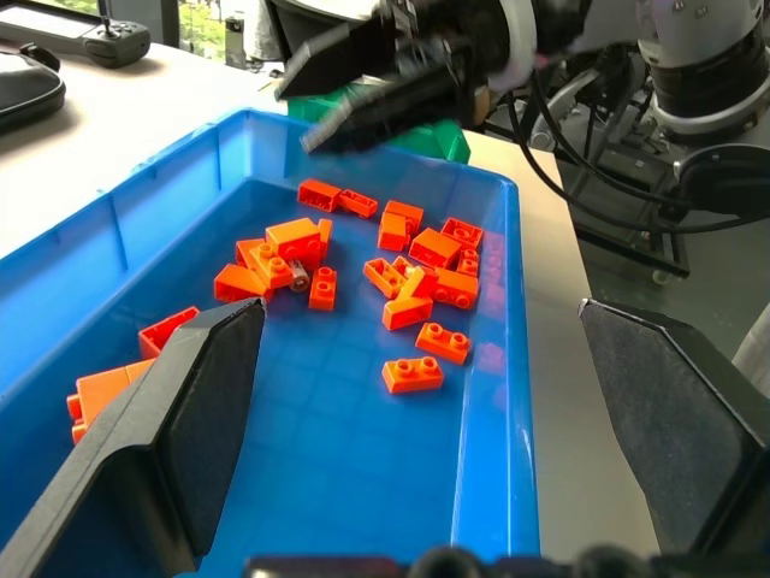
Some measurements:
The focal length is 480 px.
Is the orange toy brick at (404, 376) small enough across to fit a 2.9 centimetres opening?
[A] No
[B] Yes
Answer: B
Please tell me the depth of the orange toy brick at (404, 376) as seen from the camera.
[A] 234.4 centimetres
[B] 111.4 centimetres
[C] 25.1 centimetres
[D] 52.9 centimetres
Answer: C
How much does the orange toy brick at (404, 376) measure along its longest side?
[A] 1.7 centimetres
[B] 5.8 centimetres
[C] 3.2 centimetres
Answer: C
